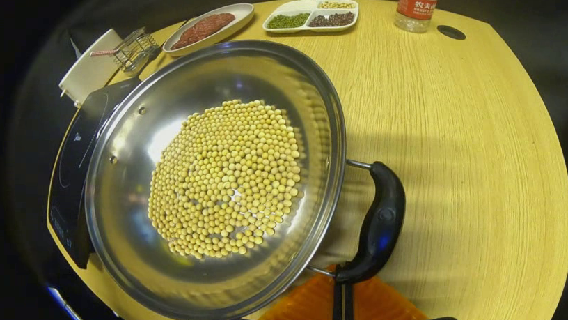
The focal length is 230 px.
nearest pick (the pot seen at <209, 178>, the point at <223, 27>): pot seen at <209, 178>
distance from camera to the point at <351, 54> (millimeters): 268
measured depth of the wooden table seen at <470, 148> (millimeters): 166
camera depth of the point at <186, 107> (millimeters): 253
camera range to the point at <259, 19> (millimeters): 389
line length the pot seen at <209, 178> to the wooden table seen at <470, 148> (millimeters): 263
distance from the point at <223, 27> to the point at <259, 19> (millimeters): 82
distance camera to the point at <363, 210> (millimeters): 172
